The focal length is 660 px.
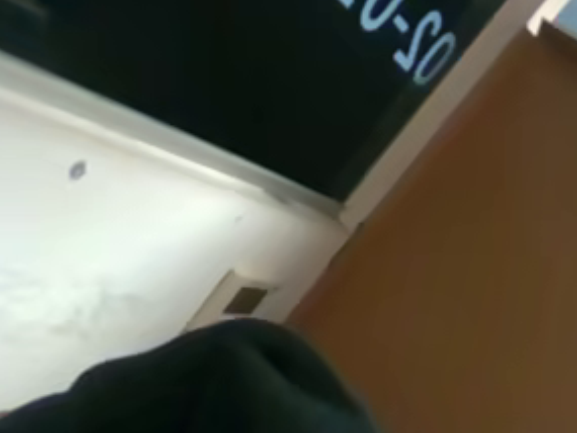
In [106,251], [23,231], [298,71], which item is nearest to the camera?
[23,231]

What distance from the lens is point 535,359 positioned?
0.919 metres

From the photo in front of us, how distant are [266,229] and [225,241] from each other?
70mm

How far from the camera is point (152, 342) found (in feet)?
2.880

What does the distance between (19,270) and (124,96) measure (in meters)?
0.199

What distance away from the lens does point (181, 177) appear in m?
0.707

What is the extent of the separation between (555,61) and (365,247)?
38.0 centimetres

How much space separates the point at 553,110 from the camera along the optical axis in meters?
0.957

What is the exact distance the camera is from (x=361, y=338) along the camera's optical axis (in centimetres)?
102.8

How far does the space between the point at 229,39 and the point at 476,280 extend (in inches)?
20.40

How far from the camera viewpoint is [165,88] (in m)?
0.658

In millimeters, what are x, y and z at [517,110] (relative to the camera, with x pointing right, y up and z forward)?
(327, 152, 977)

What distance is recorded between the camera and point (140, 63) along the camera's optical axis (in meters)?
0.621

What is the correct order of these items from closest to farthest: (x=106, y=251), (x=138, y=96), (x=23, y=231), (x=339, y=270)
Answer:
(x=23, y=231) < (x=138, y=96) < (x=106, y=251) < (x=339, y=270)

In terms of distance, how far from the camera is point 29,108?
20.71 inches

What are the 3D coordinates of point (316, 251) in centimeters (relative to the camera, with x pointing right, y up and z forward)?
(4.2, -5.5, 102.3)

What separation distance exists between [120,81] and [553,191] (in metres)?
0.625

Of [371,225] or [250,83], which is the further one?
[371,225]

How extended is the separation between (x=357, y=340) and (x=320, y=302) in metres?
0.085

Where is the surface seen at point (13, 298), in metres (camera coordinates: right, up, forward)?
(-0.278, -0.083, 0.642)

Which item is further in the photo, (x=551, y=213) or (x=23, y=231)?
(x=551, y=213)

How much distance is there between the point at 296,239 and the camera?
96.0 cm
